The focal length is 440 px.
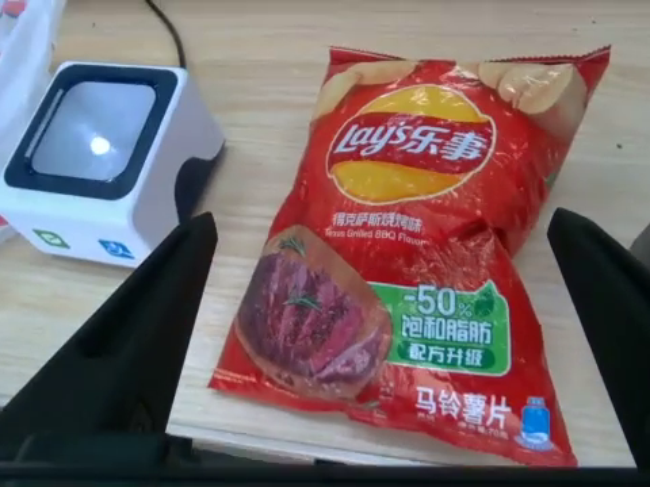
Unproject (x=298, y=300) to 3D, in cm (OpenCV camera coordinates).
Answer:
(-1.2, 2.7, 20.8)

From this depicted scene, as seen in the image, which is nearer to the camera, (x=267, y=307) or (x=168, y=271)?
(x=168, y=271)

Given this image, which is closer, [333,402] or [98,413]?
[98,413]

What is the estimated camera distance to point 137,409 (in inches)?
3.09

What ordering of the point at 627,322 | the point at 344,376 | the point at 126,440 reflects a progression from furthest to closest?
the point at 344,376 > the point at 627,322 > the point at 126,440

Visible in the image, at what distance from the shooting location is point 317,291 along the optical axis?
0.203 m

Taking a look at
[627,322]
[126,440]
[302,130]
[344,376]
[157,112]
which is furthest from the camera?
[302,130]

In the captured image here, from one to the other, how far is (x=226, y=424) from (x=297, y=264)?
3.82 inches

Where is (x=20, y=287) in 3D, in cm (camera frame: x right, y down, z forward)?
(-19.4, 2.8, 29.5)

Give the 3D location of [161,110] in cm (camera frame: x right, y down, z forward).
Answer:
(-9.4, -7.8, 26.3)

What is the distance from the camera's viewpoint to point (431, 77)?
0.761 ft

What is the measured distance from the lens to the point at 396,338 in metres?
0.182

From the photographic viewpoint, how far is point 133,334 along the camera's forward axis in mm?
85

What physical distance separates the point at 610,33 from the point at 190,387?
383 millimetres

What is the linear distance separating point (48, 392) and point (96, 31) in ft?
1.472

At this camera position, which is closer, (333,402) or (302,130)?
(333,402)

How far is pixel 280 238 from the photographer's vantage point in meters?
0.231

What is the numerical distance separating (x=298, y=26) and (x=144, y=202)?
22.7 centimetres

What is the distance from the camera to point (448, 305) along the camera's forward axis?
0.181 meters

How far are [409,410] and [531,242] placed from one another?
137 millimetres

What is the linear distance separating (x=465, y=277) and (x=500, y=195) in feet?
0.141

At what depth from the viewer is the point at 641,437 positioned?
80 millimetres

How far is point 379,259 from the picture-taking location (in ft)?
0.630
